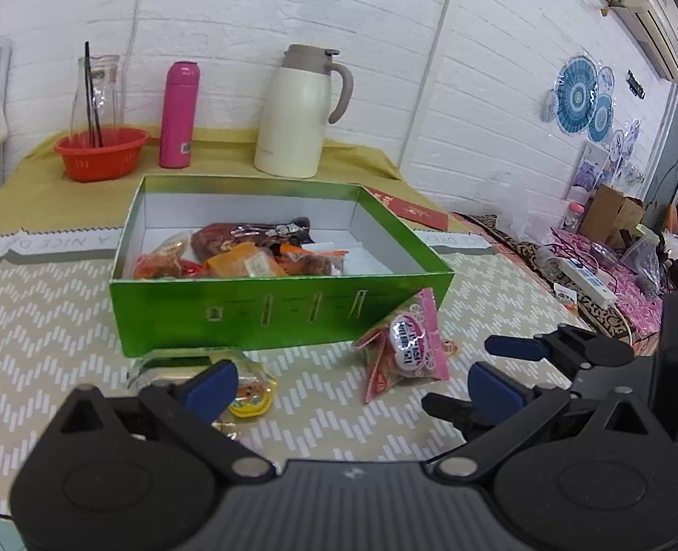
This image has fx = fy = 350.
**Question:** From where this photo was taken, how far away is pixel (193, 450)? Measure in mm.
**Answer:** About 62 mm.

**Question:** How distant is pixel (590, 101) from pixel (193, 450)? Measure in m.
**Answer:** It comes to 1.535 m.

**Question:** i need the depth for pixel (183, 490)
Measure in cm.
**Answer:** Its depth is about 4.9 cm.

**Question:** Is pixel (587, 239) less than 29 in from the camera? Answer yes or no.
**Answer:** No.

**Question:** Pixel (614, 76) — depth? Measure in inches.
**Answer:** Close to 37.8 in.

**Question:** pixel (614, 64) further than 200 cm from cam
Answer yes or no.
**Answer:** No.

